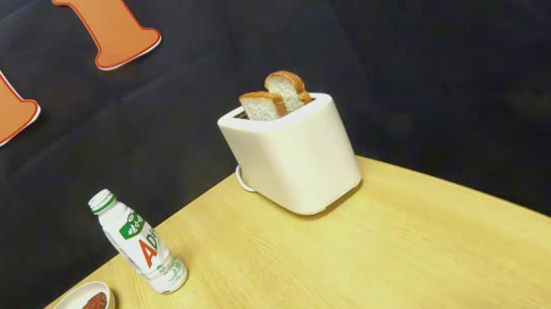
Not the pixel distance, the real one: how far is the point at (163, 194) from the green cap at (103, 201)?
About 0.346 m.

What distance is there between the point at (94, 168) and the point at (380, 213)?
About 0.572 m.

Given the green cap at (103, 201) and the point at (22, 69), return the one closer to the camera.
The green cap at (103, 201).

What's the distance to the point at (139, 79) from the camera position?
About 0.631 m.

